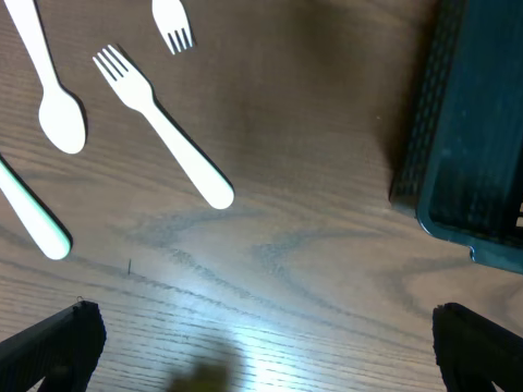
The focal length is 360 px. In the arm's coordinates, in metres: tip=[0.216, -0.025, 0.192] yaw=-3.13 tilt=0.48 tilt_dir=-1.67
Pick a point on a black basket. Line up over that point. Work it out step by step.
Black basket: at (501, 181)
Where the gripper would land: (247, 241)
Offset right in the picture: about 0.218 m
Offset up in the picture: about 0.053 m
Picture right, in the arm's axes = (cos(yaw), sin(yaw)) = (cos(-3.13), sin(-3.13)) = (-1.000, -0.012)
Picture up, in the arm's axes = (-sin(yaw), cos(yaw)) = (0.012, -1.000)
Move = offset right * picture right + offset up * picture up = 0.218 * (-1.000, -0.012) + 0.053 * (0.012, -1.000) = (-0.217, -0.056) m
Target = tip + move = (0.216, -0.025) + (-0.217, -0.056) = (-0.001, -0.081) m
Length of the move = sqrt((-0.217)^2 + (-0.056)^2) = 0.224 m
Lined up before moving (within 0.02 m)? 0.224 >= 0.02, so no
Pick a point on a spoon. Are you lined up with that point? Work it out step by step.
Spoon: at (60, 114)
Where the gripper would land: (247, 241)
Offset right in the picture: about -0.156 m
Offset up in the picture: about 0.104 m
Picture right, in the arm's axes = (cos(yaw), sin(yaw)) = (cos(-3.13), sin(-3.13)) = (-1.000, -0.012)
Picture up, in the arm's axes = (-sin(yaw), cos(yaw)) = (0.012, -1.000)
Move = offset right * picture right + offset up * picture up = -0.156 * (-1.000, -0.012) + 0.104 * (0.012, -1.000) = (0.157, -0.102) m
Target = tip + move = (0.216, -0.025) + (0.157, -0.102) = (0.373, -0.127) m
Length of the move = sqrt(0.157^2 + (-0.102)^2) = 0.187 m
Lined up (within 0.02 m)? 0.187 >= 0.02, so no
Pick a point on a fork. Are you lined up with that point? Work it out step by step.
Fork: at (128, 82)
Where the gripper would land: (247, 241)
Offset right in the picture: about -0.100 m
Offset up in the picture: about 0.131 m
Picture right, in the arm's axes = (cos(yaw), sin(yaw)) = (cos(-3.13), sin(-3.13)) = (-1.000, -0.012)
Picture up, in the arm's axes = (-sin(yaw), cos(yaw)) = (0.012, -1.000)
Move = offset right * picture right + offset up * picture up = -0.100 * (-1.000, -0.012) + 0.131 * (0.012, -1.000) = (0.102, -0.130) m
Target = tip + move = (0.216, -0.025) + (0.102, -0.130) = (0.318, -0.155) m
Length of the move = sqrt(0.102^2 + (-0.130)^2) = 0.165 m
Lined up (within 0.02 m)? 0.165 >= 0.02, so no
